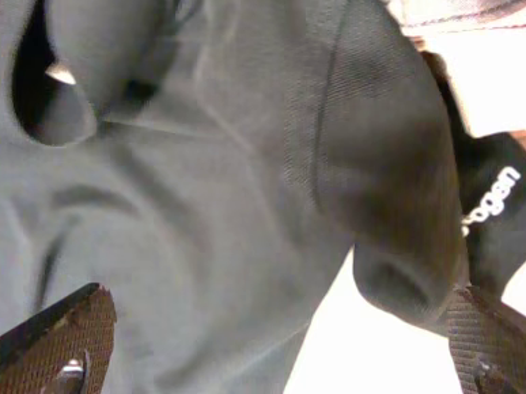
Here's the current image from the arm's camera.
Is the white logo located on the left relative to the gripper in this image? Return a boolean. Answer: false
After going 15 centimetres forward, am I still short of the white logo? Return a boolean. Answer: false
